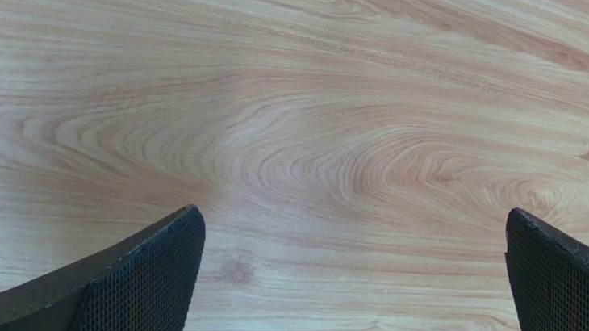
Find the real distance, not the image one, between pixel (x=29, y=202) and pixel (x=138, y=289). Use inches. 5.0
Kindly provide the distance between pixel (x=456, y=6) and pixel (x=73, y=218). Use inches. 9.0
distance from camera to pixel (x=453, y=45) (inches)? 11.7
